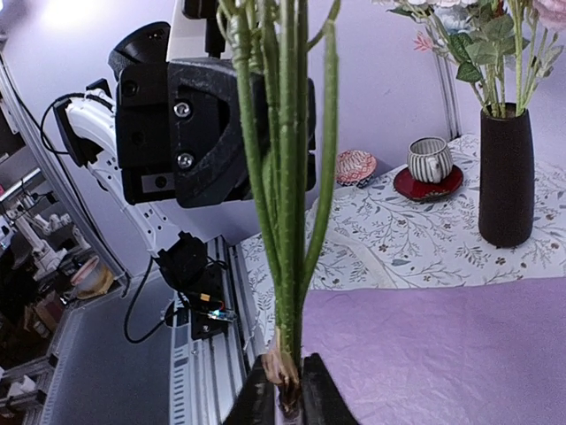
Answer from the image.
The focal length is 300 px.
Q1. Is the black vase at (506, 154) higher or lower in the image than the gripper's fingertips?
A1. In the image, the black vase at (506, 154) appears higher than the gripper's fingertips.

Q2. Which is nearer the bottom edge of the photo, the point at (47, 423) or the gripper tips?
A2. The point at (47, 423) is nearer the bottom of the photo than the gripper tips.

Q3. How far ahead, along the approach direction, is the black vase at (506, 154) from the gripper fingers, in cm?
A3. Something like 25.9 cm.

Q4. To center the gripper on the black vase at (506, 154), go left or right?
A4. Looks like right.

